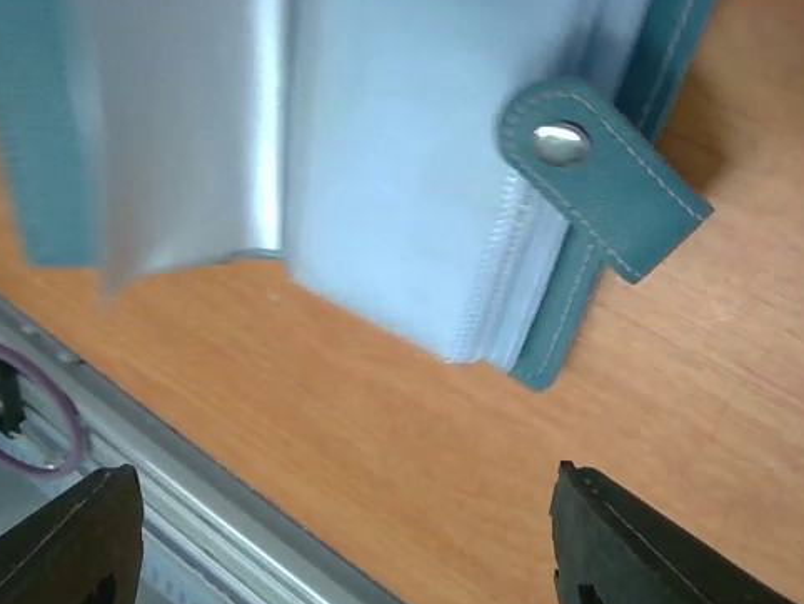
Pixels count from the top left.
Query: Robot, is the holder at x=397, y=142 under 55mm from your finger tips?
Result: no
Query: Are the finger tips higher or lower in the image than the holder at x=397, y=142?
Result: lower
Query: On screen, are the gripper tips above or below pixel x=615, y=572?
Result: above
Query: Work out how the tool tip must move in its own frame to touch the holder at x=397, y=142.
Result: 10mm to the right, 36mm up, 65mm forward
